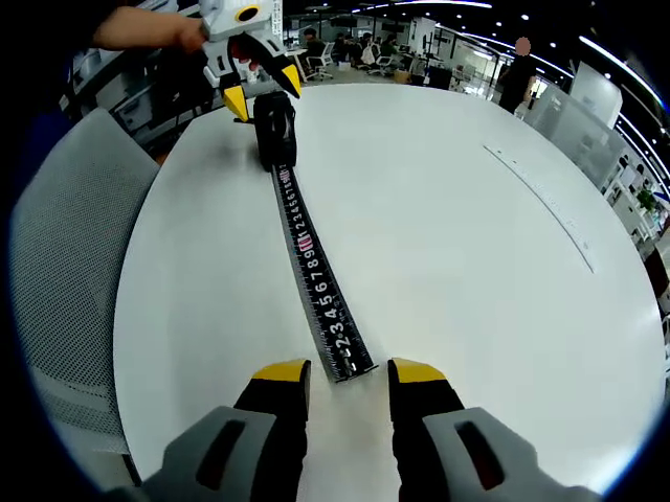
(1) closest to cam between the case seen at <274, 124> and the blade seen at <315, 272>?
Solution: blade
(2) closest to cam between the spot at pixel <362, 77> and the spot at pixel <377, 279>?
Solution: spot at pixel <377, 279>
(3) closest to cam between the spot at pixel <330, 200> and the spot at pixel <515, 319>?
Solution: spot at pixel <515, 319>
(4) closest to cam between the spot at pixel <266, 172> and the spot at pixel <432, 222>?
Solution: spot at pixel <432, 222>
